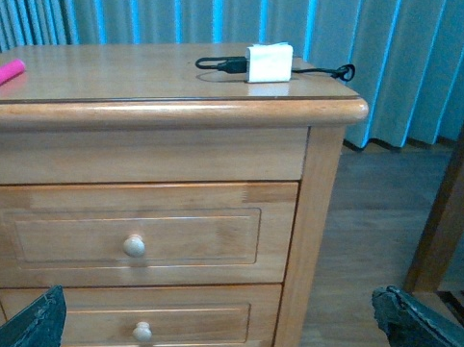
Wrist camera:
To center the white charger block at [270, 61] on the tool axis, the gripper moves 8.2 centimetres right and 0.3 centimetres up.
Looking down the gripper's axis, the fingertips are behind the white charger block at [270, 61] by 35.7 centimetres.
